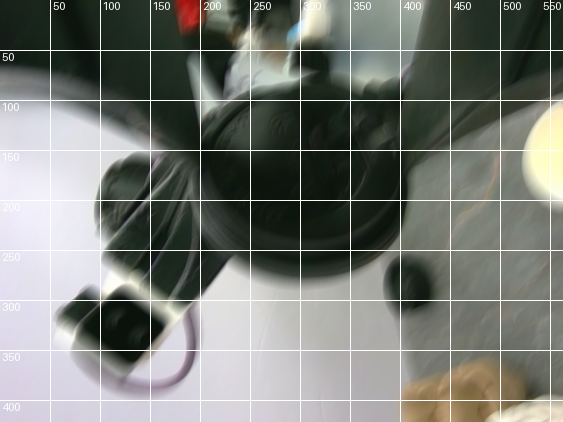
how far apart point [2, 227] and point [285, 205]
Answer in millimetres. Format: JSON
{"value_mm": 724}
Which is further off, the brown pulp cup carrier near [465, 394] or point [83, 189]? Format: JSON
{"value": "point [83, 189]"}
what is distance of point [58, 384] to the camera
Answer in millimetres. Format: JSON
{"value_mm": 603}
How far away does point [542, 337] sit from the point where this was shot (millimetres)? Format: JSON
{"value_mm": 441}
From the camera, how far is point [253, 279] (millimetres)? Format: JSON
{"value_mm": 740}
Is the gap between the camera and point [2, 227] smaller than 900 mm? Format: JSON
{"value": true}
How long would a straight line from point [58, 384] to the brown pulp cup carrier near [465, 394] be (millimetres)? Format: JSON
{"value_mm": 604}
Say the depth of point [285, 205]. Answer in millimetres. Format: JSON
{"value_mm": 135}
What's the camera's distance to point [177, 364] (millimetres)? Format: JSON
{"value_mm": 649}
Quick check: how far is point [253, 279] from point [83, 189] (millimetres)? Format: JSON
{"value_mm": 362}
